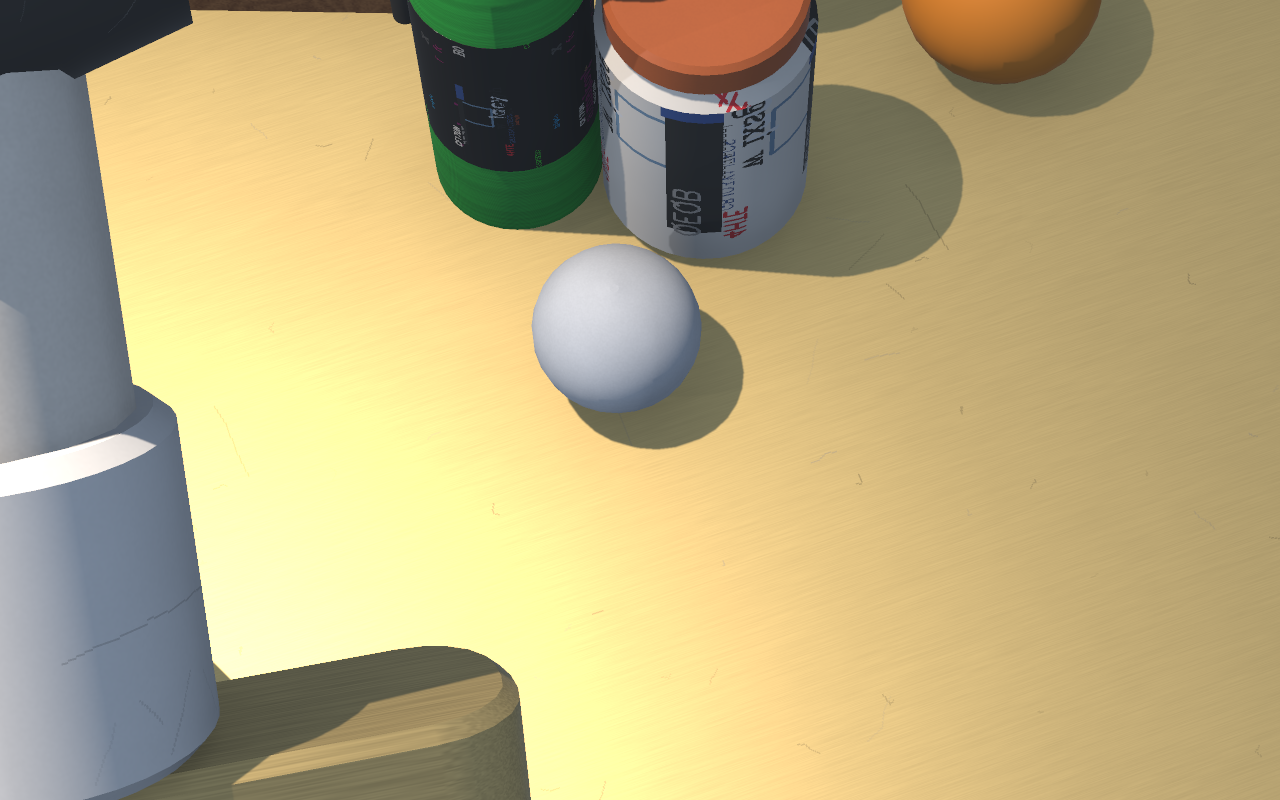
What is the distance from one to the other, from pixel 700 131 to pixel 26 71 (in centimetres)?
49.2

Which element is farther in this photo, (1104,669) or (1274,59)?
(1274,59)

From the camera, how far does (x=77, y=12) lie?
343 millimetres

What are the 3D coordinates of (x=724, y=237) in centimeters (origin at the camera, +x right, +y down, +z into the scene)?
(2.9, -5.6, 89.0)

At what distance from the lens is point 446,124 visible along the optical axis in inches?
34.16

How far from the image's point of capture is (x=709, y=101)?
81.6 cm

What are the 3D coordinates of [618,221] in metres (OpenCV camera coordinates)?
(-0.008, -0.063, 0.916)

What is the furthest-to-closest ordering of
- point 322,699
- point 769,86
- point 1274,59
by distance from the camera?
point 1274,59 → point 769,86 → point 322,699

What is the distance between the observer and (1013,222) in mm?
913

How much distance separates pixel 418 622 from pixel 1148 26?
347 mm

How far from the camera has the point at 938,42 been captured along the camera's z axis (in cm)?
90.5

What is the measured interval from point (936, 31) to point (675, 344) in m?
0.154

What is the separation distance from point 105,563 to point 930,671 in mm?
513

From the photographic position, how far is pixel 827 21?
95.1 cm

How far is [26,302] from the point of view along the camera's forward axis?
35.2 cm

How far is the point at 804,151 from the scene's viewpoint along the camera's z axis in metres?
0.882

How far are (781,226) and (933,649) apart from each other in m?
0.161

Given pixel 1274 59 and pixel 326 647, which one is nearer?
pixel 326 647

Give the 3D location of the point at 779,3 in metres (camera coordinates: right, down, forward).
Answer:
(0.044, -0.124, 0.811)

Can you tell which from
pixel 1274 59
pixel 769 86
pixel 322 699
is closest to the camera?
pixel 322 699

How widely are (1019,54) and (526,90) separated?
0.590 feet

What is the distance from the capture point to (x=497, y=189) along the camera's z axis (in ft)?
2.923

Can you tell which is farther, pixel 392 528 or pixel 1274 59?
pixel 1274 59
